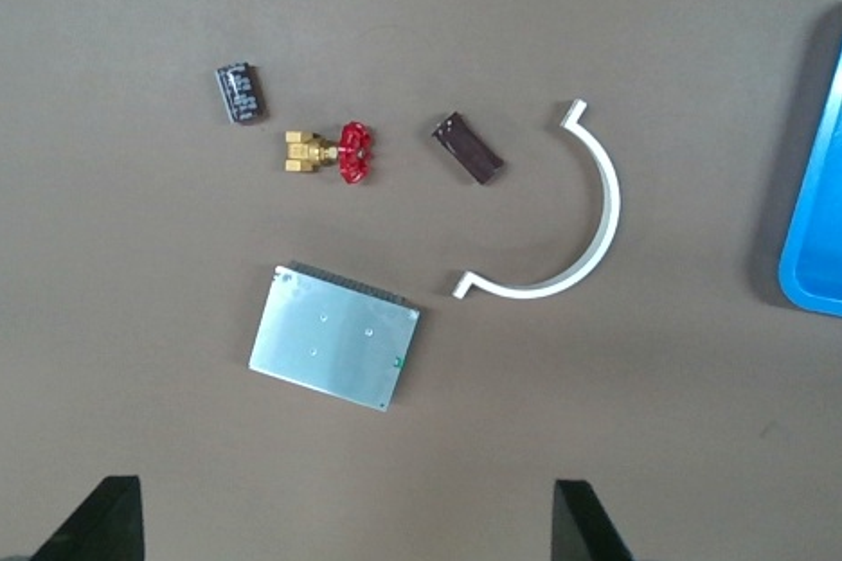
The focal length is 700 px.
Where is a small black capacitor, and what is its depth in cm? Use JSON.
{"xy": [238, 90], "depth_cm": 58.9}
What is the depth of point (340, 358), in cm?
61.3
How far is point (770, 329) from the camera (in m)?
0.627
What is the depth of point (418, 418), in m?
0.660
